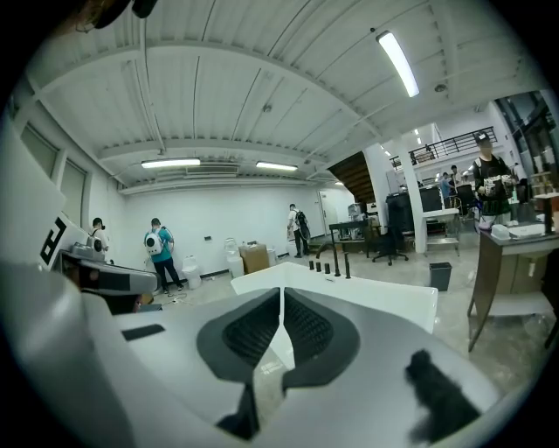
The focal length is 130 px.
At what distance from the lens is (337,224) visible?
3387 mm

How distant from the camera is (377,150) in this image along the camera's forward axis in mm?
3615

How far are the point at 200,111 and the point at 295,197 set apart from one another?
4216 mm

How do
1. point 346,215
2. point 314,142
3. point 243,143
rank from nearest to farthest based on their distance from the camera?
point 243,143 → point 314,142 → point 346,215

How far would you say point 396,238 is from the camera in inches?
77.92

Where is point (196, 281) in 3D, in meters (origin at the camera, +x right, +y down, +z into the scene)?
(-2.034, 1.358, 2.688)

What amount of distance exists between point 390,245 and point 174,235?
16.770 feet

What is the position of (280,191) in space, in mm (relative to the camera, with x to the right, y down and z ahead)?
(-58, -1247, 4892)

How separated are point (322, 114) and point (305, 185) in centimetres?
356.4

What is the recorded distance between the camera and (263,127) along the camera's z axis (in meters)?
2.190

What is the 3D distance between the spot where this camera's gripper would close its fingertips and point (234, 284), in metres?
1.366

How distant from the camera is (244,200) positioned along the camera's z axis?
4.160 m

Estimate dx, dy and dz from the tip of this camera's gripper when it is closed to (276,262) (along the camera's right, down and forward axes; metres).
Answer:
(-0.178, 1.130, 3.938)

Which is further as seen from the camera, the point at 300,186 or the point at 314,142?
the point at 300,186

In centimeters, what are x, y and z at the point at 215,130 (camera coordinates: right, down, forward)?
(-122.9, -171.4, 197.6)

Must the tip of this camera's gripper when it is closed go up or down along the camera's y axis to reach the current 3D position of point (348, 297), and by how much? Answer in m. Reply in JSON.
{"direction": "down", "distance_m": 0.496}

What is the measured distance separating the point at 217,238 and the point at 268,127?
10.309 ft

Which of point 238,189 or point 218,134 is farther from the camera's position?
point 238,189

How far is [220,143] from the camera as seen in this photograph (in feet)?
7.382

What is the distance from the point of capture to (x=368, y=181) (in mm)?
4212

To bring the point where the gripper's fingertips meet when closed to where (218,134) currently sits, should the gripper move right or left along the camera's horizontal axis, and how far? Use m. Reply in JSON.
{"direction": "left", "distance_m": 1.203}

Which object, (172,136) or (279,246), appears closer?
(172,136)

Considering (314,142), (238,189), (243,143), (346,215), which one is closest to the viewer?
(243,143)

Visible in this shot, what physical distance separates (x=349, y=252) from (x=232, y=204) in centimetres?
380.4

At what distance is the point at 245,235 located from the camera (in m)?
4.051

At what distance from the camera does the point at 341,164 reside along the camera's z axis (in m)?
4.085

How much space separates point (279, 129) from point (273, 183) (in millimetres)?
2165
